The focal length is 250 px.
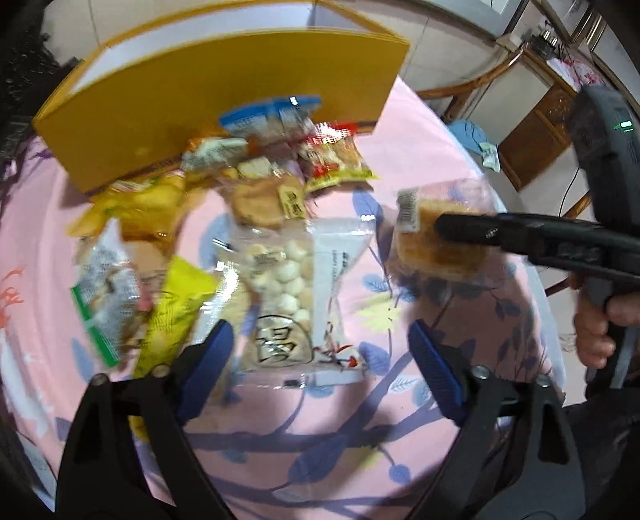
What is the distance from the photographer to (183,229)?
0.176 m

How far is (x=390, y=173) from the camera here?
0.757ft

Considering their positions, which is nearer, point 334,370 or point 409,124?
point 334,370

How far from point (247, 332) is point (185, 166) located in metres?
0.131

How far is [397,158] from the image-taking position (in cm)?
24.1

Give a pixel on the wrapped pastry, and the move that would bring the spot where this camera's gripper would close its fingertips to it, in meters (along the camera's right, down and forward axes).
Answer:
[434, 236], offset (0.076, -0.047, 0.019)

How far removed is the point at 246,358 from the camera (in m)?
0.147

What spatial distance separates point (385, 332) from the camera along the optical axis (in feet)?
0.558

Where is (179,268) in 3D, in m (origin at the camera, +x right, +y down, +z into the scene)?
(-0.083, 0.008, 0.130)

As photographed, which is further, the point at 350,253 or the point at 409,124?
the point at 409,124

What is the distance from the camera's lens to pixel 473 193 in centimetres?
14.6

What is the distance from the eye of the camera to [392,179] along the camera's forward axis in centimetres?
22.8

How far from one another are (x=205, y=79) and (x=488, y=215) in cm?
20.6

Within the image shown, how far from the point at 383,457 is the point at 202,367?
0.502ft

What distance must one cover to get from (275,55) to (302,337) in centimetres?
18.6

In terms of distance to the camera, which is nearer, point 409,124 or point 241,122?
point 241,122

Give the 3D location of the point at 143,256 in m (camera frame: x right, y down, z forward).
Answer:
(-0.122, 0.001, 0.138)

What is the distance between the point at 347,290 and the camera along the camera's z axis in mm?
178
